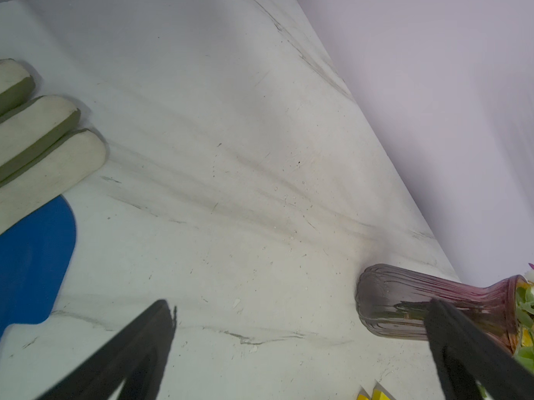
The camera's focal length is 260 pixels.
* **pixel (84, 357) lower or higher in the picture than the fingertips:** lower
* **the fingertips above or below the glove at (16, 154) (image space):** below
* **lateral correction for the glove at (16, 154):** left
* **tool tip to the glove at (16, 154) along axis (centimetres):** 12.8
